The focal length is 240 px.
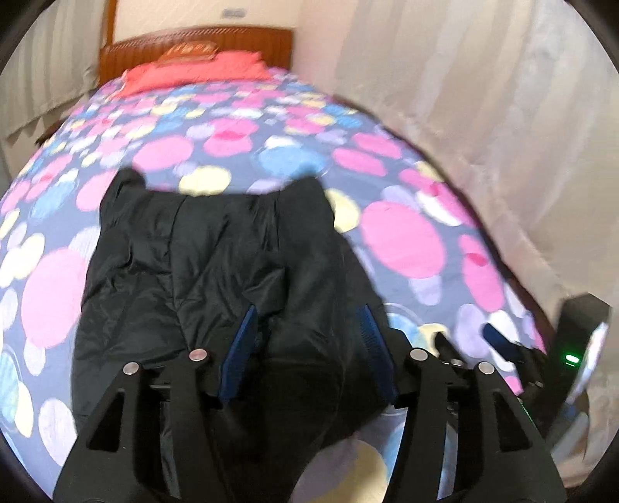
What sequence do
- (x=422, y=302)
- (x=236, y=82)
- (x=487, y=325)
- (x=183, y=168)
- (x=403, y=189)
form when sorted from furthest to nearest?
(x=236, y=82) → (x=403, y=189) → (x=183, y=168) → (x=422, y=302) → (x=487, y=325)

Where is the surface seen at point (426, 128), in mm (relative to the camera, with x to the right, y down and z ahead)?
(348, -371, 592)

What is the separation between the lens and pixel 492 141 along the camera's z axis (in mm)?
377

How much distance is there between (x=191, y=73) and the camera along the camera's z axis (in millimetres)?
923

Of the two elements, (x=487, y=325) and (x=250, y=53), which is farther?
(x=250, y=53)

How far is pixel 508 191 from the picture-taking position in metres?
0.351

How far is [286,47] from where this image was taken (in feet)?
4.310

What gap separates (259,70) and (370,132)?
0.925m

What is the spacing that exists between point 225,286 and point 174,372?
0.164 metres

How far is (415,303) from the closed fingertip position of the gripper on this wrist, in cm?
23.7

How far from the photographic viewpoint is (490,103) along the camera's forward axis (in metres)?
0.353

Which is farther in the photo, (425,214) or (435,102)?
(435,102)

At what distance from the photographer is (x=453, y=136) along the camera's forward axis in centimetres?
51.0

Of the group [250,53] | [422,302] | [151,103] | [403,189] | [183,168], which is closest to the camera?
[422,302]

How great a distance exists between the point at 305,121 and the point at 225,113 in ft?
0.861

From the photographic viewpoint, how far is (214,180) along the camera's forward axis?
41.3cm

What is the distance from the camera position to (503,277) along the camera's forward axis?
38.7cm

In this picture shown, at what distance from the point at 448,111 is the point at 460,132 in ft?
0.257

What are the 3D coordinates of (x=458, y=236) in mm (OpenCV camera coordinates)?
(307, -31, 432)

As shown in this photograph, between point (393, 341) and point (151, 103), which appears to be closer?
point (393, 341)

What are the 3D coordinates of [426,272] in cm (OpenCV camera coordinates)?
(18.6, 3.4, 35.3)

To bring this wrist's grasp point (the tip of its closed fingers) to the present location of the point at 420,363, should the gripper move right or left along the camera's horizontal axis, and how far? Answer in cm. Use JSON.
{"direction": "right", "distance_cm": 3.7}

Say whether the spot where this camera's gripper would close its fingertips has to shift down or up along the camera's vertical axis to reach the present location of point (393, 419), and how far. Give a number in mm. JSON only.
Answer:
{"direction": "down", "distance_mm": 151}

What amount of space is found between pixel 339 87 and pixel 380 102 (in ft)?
0.920

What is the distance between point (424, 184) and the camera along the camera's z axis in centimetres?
54.5

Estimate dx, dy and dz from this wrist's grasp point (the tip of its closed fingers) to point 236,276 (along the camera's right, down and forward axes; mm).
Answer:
(-74, -10, 96)

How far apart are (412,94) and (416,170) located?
0.266 meters
